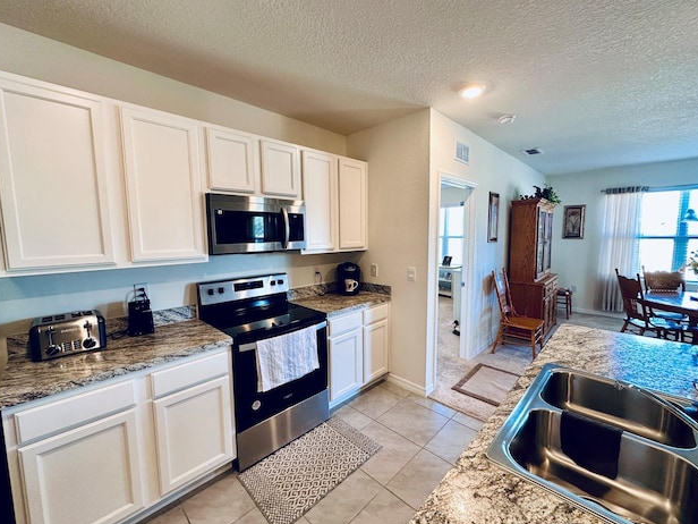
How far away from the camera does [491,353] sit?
148 inches

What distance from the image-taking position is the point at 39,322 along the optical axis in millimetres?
1560

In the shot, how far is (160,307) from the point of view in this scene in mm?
2079

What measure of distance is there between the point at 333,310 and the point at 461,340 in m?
2.01

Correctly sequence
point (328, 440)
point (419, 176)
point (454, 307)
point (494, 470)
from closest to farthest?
1. point (494, 470)
2. point (328, 440)
3. point (419, 176)
4. point (454, 307)

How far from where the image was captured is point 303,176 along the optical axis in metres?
2.53

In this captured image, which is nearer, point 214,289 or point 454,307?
point 214,289

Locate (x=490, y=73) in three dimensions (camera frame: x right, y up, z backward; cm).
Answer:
(97, 129, -201)

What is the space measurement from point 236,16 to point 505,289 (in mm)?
4029

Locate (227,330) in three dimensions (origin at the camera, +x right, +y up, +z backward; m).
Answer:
(-0.81, -0.46, -1.95)

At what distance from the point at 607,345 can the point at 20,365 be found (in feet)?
10.2

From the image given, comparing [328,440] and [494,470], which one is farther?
[328,440]

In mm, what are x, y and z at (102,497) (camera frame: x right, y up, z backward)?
(-1213, -1158, -1447)

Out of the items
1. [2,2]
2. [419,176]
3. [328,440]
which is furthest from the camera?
[419,176]

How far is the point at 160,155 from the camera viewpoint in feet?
5.94

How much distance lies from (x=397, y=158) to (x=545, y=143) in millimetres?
2194

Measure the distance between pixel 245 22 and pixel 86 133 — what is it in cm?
102

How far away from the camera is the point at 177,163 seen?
188cm

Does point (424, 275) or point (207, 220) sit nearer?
point (207, 220)

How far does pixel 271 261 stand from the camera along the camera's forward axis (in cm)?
271

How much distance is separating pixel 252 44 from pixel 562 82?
84.6 inches

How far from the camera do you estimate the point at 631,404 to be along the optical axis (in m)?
1.19

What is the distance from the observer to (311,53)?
1.80 metres
